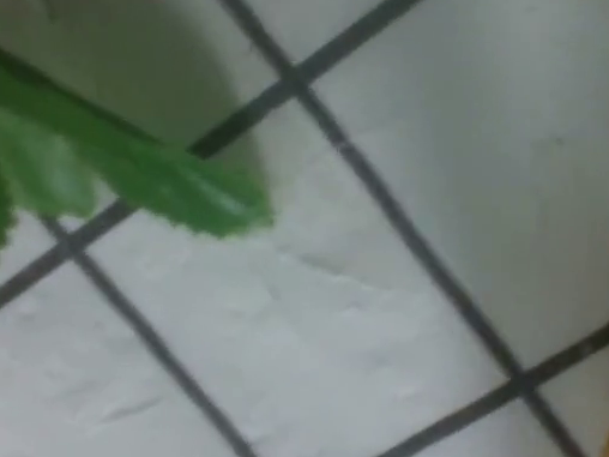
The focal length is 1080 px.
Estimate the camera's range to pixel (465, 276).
0.138 meters.
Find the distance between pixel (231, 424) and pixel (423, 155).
0.047 meters.
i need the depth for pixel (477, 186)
0.134 meters.
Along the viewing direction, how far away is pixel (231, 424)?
0.152 meters.
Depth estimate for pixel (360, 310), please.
0.142 meters.
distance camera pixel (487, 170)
0.133 meters.
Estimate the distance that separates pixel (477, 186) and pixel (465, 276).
0.012 meters.
